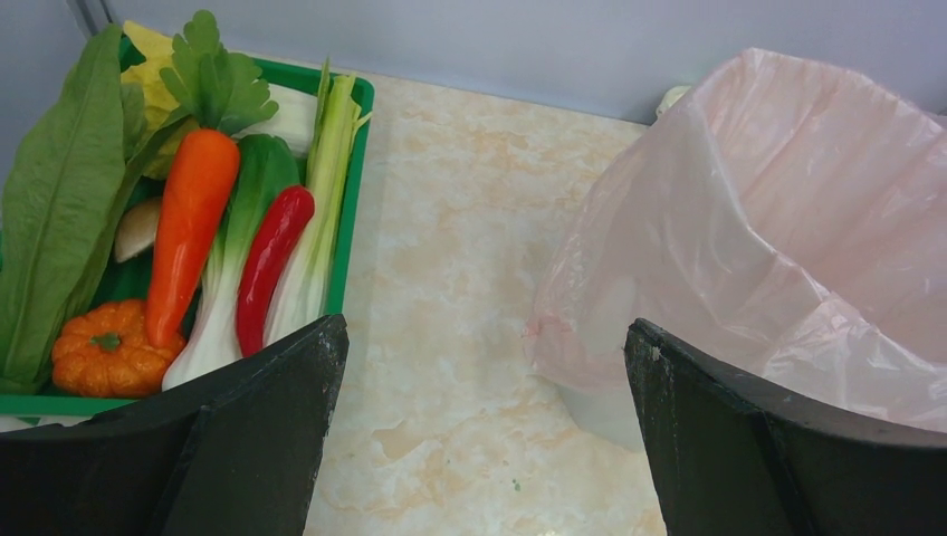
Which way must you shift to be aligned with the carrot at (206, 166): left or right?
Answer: left
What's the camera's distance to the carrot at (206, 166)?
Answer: around 36.8 cm
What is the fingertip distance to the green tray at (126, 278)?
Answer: around 37.9 cm
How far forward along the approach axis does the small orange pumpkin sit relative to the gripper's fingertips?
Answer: around 7.5 cm
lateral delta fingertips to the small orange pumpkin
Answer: left: 25.0 cm
